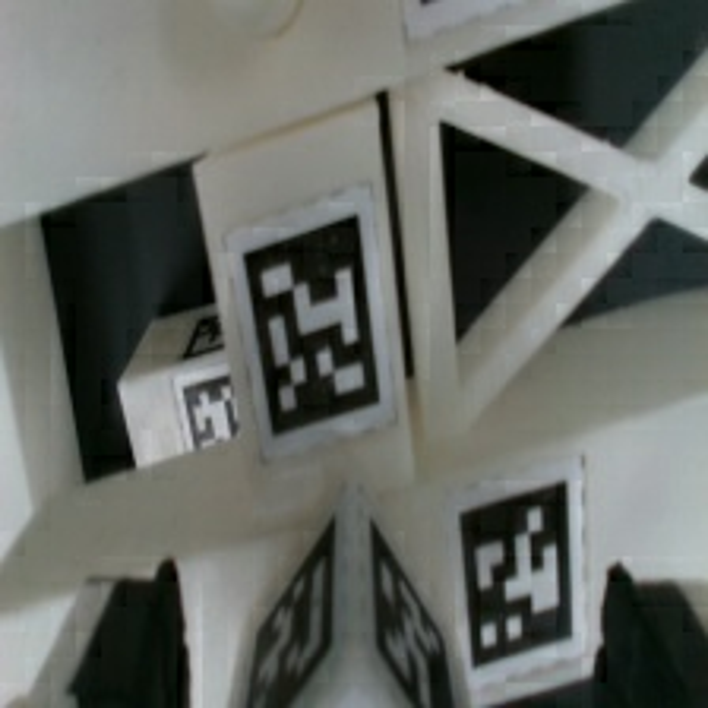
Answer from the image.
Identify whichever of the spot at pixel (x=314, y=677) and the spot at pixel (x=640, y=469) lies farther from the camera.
The spot at pixel (x=640, y=469)
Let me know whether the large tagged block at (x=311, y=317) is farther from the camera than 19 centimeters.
No
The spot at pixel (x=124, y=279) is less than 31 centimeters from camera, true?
Yes
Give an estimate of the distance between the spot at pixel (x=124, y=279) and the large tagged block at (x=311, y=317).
~12.9 centimeters
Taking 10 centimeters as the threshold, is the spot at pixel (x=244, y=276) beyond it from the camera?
No
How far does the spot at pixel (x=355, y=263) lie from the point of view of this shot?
~7.9 centimeters
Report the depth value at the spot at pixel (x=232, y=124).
~7.4 centimeters
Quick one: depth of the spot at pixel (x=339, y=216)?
~7.7 centimeters
